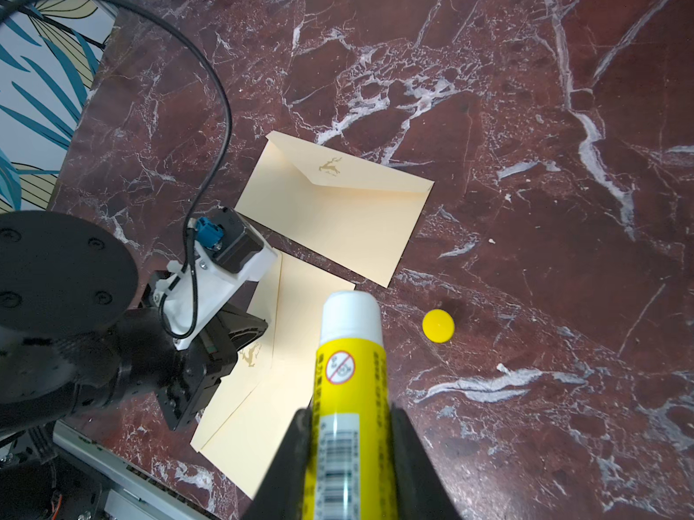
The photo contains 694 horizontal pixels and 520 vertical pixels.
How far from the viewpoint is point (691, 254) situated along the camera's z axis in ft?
0.711

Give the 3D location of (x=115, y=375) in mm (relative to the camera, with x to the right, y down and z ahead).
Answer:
(-142, 66, 183)

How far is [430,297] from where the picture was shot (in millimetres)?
275

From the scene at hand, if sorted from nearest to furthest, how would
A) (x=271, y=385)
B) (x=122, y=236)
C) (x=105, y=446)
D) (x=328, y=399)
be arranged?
(x=328, y=399) < (x=271, y=385) < (x=105, y=446) < (x=122, y=236)

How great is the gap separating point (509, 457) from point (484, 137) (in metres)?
0.261

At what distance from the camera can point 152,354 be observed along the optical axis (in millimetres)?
202

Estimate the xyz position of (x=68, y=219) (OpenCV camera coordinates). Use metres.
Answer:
(-0.127, -0.017, 0.134)

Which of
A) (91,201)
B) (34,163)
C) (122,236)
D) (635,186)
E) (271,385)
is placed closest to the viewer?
(635,186)

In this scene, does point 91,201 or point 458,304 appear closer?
point 458,304

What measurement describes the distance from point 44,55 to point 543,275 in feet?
2.900

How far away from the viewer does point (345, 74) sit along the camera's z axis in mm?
362

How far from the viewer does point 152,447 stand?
0.350 m

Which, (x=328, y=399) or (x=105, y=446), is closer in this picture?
(x=328, y=399)

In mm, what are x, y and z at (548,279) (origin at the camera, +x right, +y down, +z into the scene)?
(167, 15, 245)

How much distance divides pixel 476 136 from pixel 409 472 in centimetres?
29.6

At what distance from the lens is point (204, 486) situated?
0.316m

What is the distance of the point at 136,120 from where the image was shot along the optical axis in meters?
0.497

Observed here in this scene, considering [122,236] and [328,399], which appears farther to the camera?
[122,236]

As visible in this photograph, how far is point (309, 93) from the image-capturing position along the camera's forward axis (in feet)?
1.234

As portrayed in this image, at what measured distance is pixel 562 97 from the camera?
26.9cm

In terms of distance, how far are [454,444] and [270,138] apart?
0.367 meters

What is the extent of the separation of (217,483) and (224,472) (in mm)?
14

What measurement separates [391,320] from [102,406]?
219mm
